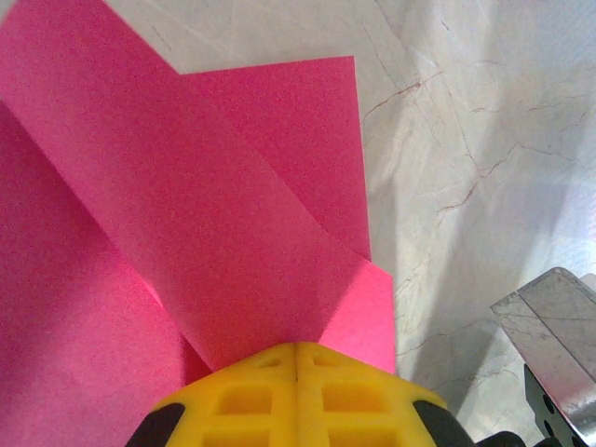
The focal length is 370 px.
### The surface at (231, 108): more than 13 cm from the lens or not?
no

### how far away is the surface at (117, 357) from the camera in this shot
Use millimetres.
Looks like 66 mm.

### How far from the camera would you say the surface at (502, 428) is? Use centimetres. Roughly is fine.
Close to 22 cm.

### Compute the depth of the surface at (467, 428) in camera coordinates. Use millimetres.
About 181 mm.

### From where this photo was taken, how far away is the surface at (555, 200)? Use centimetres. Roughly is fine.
Looks like 21 cm.

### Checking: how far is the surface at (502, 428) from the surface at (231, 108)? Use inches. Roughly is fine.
It's about 10 in.

